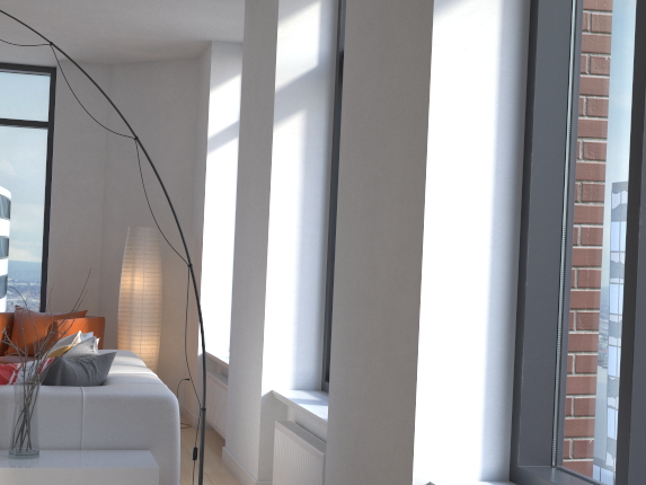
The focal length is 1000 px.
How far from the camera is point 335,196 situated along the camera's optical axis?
5.52m

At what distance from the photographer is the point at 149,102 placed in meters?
8.60

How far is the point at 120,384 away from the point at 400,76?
6.21ft

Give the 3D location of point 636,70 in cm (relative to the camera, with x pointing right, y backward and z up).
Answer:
(84, -276, 46)

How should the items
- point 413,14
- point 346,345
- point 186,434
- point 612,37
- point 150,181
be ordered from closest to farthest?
point 612,37 < point 413,14 < point 346,345 < point 186,434 < point 150,181

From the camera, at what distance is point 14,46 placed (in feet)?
27.0

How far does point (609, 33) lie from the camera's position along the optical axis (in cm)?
313

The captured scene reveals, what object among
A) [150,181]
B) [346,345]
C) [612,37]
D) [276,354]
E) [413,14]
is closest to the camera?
[612,37]

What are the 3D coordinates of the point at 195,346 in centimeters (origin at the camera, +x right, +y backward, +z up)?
(-100, -780, -82)

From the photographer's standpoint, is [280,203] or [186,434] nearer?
[280,203]

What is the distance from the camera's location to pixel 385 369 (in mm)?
3553

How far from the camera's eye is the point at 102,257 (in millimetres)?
8783

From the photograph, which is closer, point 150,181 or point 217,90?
point 217,90

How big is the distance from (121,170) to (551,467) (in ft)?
20.1

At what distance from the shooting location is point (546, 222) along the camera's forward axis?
10.9 ft

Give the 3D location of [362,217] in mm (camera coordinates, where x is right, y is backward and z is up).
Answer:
(152, -3891, 98)

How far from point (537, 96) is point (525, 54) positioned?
157 millimetres

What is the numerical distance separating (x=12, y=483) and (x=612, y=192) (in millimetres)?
2313

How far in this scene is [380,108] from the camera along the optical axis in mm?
3748

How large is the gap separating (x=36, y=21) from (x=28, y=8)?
0.40 meters

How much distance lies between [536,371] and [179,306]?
538 cm

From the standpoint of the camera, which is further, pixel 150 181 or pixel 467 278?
pixel 150 181

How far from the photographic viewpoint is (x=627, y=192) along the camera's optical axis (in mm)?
2991
